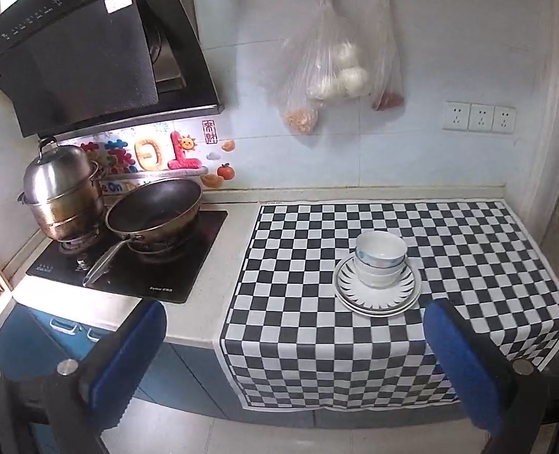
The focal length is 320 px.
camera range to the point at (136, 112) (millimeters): 843
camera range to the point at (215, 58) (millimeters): 817
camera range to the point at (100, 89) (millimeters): 690
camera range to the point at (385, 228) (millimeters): 901
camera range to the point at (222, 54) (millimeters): 808
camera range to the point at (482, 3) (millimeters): 576
